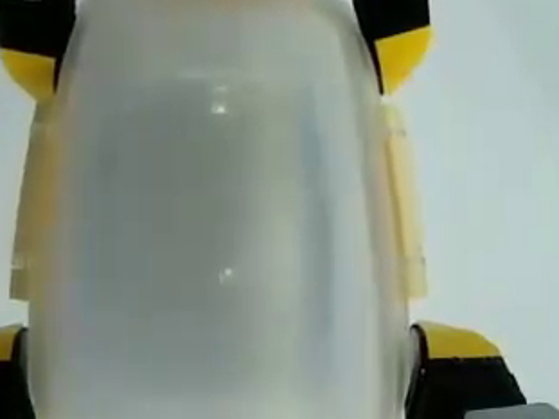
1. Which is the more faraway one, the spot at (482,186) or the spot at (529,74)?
spot at (529,74)
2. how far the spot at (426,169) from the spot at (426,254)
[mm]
47
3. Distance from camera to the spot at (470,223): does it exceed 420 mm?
no
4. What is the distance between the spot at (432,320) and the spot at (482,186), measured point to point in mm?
86
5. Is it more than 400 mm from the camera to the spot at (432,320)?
no
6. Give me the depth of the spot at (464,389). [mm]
77
